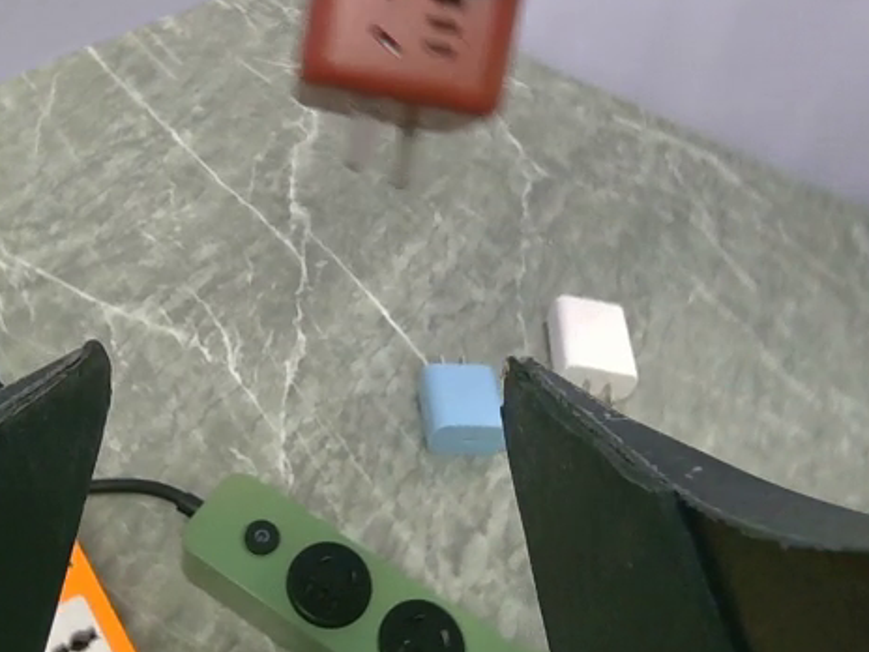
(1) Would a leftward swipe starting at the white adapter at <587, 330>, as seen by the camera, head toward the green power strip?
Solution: yes
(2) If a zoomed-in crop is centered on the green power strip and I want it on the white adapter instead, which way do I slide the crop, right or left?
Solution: right
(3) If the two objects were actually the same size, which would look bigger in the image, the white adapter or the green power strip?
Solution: the green power strip
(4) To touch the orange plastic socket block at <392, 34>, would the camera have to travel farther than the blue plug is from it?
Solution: no
